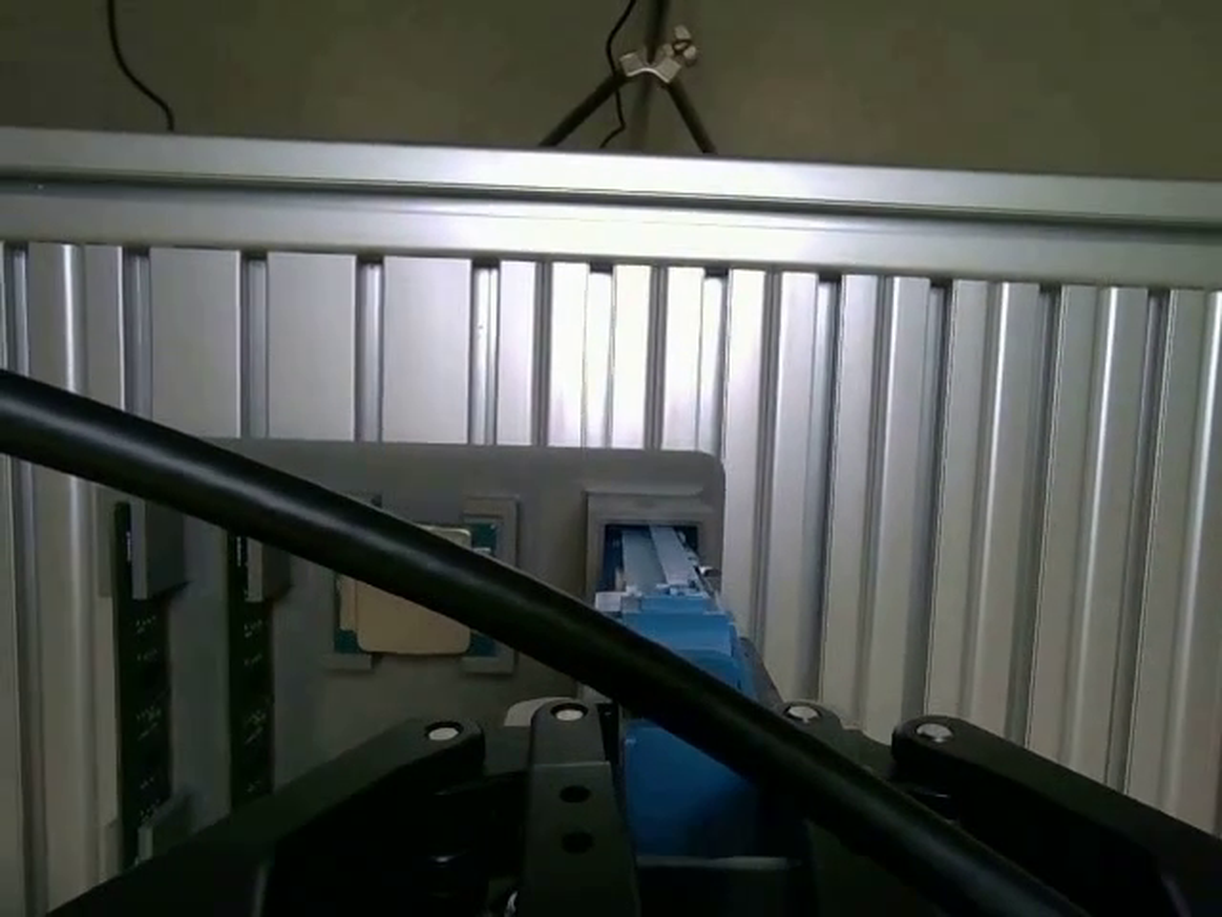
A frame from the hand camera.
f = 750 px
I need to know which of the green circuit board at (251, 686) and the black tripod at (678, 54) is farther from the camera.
black tripod
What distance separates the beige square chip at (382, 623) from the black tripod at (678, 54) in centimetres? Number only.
65.0
